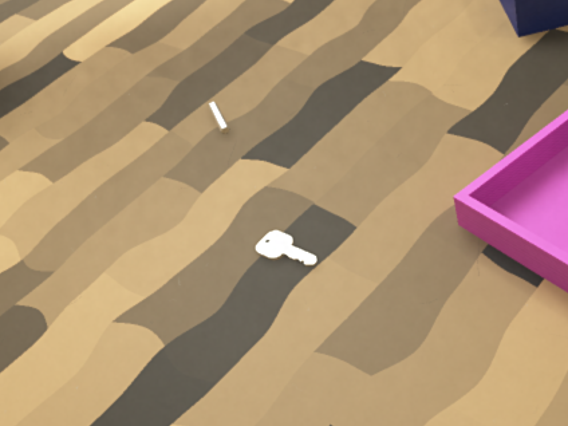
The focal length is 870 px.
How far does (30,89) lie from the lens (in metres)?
0.838

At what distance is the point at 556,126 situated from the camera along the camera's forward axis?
56.8 centimetres

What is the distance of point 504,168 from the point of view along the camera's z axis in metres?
0.552

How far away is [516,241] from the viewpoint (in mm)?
513

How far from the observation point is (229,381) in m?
0.517
